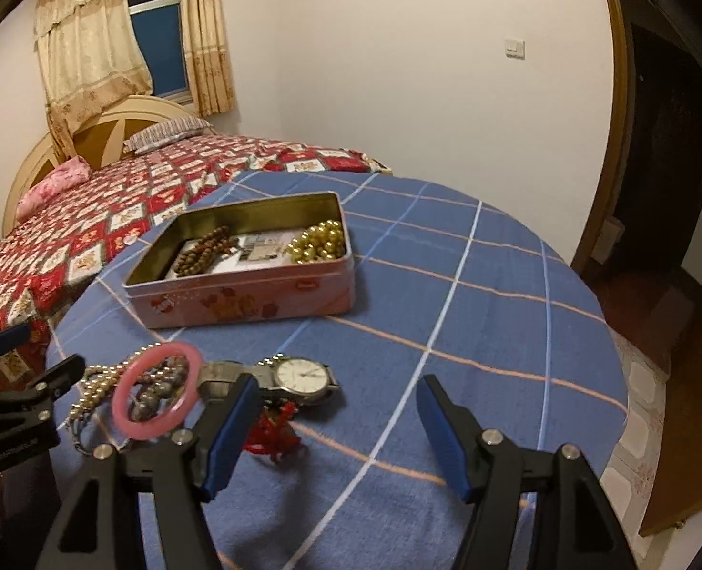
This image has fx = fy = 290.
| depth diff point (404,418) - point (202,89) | -1506 mm |
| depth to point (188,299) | 206 mm |
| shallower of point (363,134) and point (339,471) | point (339,471) |
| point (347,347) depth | 205 mm |
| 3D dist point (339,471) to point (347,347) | 91 mm |
